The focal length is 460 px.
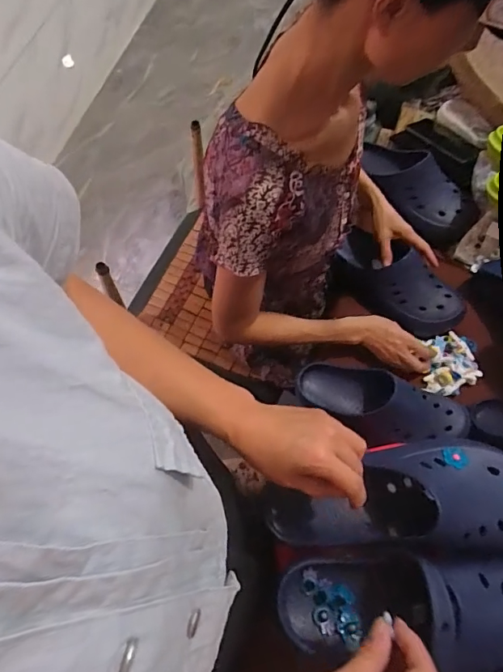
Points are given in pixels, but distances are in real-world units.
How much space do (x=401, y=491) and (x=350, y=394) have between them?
0.853 feet

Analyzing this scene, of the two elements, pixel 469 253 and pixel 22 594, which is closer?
pixel 22 594

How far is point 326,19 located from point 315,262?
346mm

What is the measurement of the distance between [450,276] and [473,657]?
0.698 metres

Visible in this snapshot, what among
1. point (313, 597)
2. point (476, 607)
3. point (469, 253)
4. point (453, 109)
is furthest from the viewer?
point (453, 109)

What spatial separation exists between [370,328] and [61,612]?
698 millimetres

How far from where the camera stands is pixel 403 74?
48.9 cm

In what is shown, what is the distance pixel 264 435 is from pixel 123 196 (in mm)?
1640

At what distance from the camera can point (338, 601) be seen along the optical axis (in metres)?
0.470

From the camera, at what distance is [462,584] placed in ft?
1.424

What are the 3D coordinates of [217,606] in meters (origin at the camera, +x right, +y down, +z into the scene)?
(-0.022, 0.175, 0.296)

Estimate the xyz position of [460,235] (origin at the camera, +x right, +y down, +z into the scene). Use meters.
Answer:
(0.417, -0.201, 0.913)

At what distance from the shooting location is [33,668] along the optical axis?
0.521ft

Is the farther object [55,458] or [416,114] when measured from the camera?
[416,114]

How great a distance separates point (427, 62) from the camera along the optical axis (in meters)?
0.474

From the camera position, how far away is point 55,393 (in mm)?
192

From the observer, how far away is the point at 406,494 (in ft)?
1.689

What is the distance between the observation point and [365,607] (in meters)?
0.467

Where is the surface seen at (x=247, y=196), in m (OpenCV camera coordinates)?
(-0.004, -0.161, 0.527)

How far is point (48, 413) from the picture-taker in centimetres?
18.5

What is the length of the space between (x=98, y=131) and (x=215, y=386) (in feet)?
6.421

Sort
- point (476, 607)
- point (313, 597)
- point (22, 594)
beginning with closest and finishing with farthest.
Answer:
point (22, 594) → point (476, 607) → point (313, 597)

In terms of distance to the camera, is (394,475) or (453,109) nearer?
(394,475)
